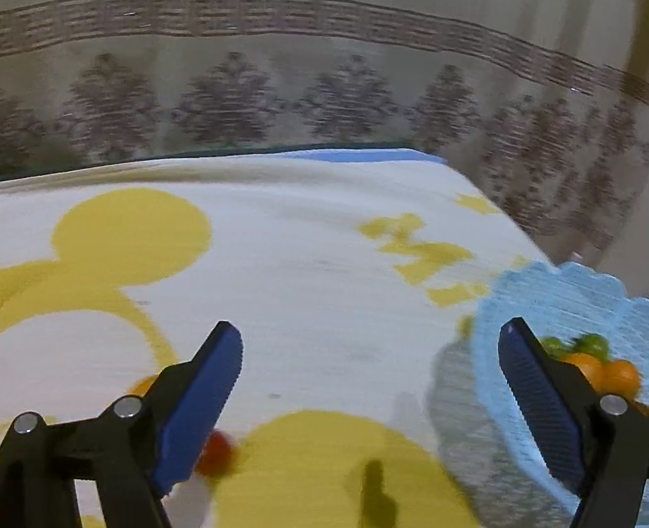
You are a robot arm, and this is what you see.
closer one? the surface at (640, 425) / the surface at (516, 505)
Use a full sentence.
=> Between the surface at (640, 425) and the surface at (516, 505), the one closer to the camera is the surface at (640, 425).
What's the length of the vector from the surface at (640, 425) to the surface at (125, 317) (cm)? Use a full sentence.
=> Measured point to point, the surface at (640, 425) and the surface at (125, 317) are 28.4 cm apart.
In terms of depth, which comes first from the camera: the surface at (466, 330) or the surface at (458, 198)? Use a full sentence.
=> Checking the surface at (466, 330) against the surface at (458, 198), the one with less depth is the surface at (466, 330).
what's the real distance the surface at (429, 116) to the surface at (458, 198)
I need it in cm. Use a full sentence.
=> The distance separating the surface at (429, 116) and the surface at (458, 198) is roughly 19.2 cm.
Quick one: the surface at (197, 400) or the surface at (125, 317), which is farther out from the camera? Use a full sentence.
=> Between the surface at (125, 317) and the surface at (197, 400), the one lying at greater depth is the surface at (125, 317).
